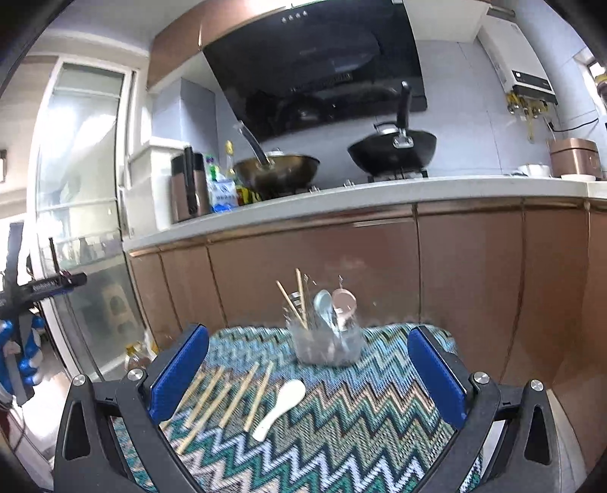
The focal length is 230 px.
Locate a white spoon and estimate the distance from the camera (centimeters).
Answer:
[283,404], 33.8 centimeters

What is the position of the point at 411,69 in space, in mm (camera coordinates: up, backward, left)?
(790, -666, -429)

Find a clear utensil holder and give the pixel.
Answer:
[328, 343]

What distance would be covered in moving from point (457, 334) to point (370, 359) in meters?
0.271

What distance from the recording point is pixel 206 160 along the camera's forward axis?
2.868 ft

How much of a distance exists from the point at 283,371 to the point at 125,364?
0.939m

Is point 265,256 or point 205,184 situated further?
point 205,184

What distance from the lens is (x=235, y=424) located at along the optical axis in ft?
0.978

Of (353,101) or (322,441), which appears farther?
(353,101)

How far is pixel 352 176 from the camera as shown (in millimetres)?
1028

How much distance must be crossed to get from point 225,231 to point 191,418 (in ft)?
1.572

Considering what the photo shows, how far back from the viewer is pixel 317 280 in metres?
0.573

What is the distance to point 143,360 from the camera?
85.0 centimetres

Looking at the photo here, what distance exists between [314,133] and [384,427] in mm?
1156

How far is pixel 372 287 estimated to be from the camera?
53.5 cm

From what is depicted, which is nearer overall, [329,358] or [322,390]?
[322,390]

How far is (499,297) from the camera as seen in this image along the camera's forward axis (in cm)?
43.6

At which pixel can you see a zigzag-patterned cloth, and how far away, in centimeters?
[360,417], 28.9 centimeters

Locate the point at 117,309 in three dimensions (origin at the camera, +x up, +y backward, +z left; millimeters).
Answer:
(-272, -922, 1024)

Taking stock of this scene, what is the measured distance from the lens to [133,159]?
0.724 m
